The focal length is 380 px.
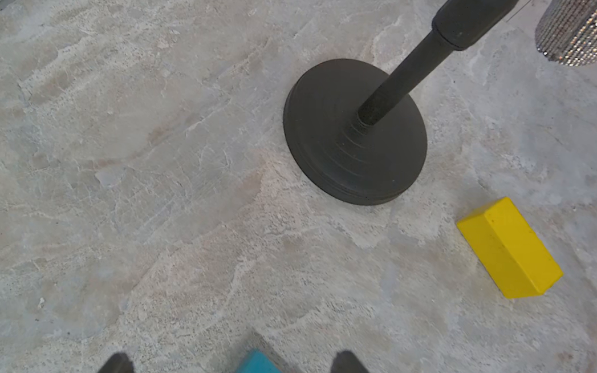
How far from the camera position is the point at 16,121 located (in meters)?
0.217

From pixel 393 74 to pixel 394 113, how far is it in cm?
5.7

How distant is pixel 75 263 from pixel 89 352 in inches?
1.79

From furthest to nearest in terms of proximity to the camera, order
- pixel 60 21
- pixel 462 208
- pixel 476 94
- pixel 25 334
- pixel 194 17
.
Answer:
pixel 476 94, pixel 462 208, pixel 194 17, pixel 60 21, pixel 25 334

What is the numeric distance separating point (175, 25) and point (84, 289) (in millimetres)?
189

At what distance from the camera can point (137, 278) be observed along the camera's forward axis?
8.60 inches

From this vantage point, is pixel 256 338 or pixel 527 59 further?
pixel 527 59

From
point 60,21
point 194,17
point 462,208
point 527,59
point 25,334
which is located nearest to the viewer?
point 25,334

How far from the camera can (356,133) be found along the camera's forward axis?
284 millimetres

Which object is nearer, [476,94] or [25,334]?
[25,334]

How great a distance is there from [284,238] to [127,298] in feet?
0.336

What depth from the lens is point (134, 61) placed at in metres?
0.258

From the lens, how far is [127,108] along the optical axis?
24.6 centimetres

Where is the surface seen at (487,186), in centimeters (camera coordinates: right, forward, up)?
(14.4, 33.2, 0.2)

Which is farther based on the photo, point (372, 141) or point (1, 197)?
point (372, 141)

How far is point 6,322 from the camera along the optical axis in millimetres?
188

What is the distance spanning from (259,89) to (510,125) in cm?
22.3

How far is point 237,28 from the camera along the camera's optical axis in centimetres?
29.8

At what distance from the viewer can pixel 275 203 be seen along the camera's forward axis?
264 mm

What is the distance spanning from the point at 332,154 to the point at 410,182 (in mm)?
60

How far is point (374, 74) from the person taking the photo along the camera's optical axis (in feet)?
1.022

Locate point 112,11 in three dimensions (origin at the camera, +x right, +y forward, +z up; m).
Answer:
(-0.143, 0.264, 0.126)

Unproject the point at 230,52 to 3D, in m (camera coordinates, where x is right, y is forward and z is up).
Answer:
(-0.055, 0.288, 0.098)
